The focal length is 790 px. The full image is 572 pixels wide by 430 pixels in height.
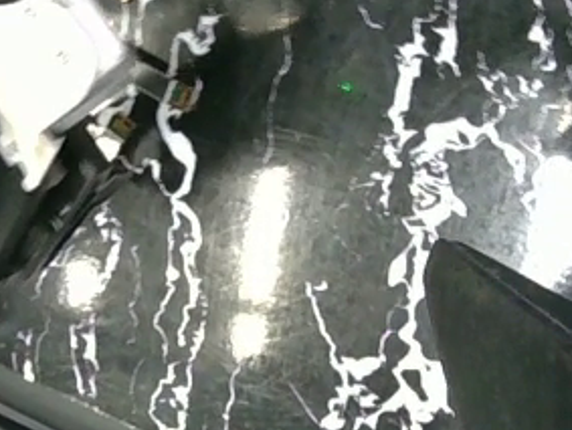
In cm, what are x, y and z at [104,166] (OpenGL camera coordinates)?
(-7.5, 2.0, -31.8)

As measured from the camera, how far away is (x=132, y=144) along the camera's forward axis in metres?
0.43

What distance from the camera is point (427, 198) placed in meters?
0.37

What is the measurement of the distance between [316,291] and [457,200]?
0.279 feet

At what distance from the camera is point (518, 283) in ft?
0.40

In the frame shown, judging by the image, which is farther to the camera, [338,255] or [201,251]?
[201,251]

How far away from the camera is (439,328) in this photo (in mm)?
146

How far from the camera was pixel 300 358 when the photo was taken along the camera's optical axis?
1.352 feet

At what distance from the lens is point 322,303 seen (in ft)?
1.31

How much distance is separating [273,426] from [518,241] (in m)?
0.16

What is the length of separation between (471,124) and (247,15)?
11.9 centimetres

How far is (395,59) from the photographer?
1.175ft

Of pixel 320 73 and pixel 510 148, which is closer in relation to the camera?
pixel 510 148

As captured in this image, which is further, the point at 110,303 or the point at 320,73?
the point at 110,303

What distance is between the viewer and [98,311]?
46.2 centimetres

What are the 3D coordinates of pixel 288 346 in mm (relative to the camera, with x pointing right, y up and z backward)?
(0, -67, -414)

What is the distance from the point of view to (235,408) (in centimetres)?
43.5

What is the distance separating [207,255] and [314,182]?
75mm

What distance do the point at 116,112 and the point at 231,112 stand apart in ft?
0.23

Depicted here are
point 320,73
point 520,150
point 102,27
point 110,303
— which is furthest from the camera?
point 110,303

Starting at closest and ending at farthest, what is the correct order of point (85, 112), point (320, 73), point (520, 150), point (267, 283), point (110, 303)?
1. point (85, 112)
2. point (520, 150)
3. point (320, 73)
4. point (267, 283)
5. point (110, 303)

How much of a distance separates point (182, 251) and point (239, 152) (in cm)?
6.6

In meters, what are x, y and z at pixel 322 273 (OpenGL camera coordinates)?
(0.017, -0.028, -0.396)
